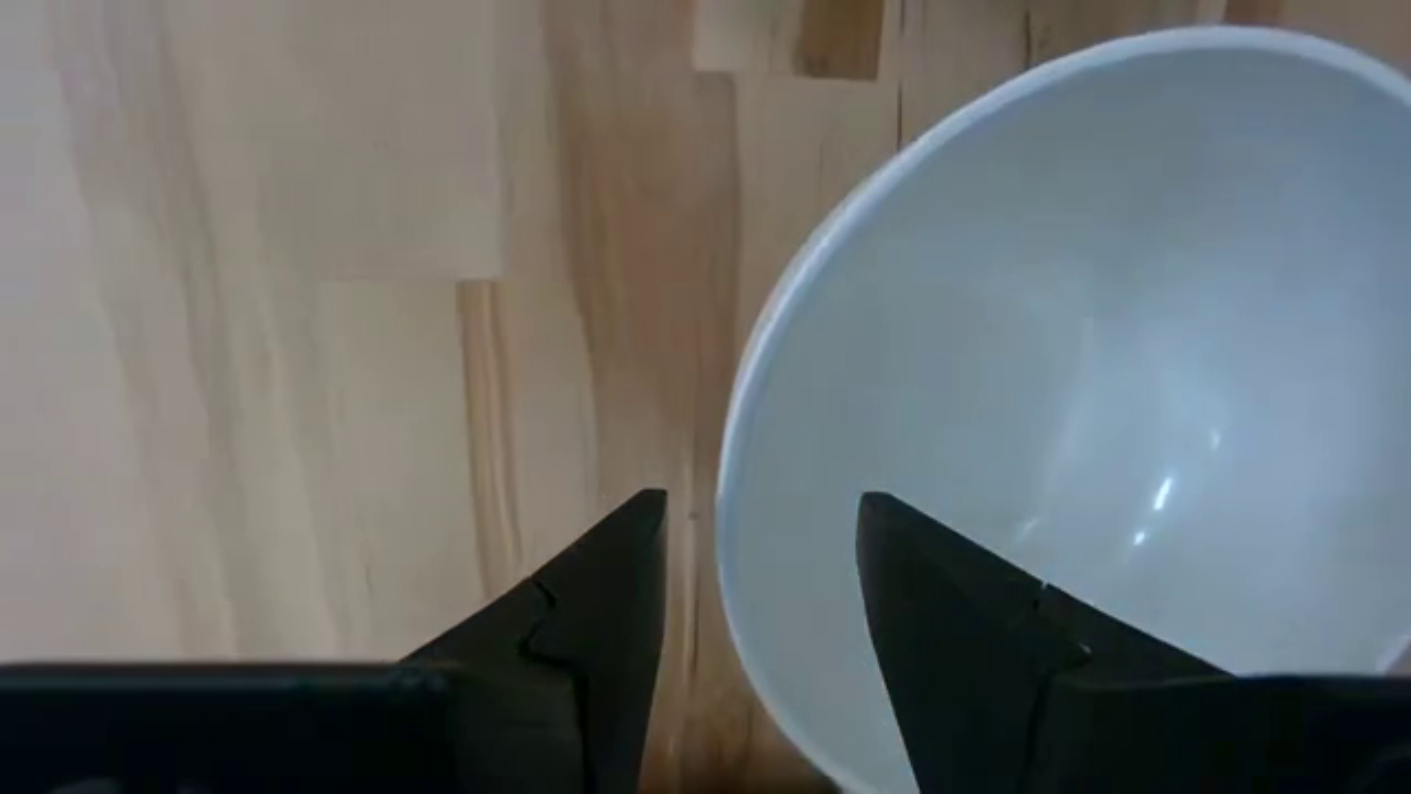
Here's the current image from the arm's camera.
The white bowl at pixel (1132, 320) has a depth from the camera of 16.5 cm.
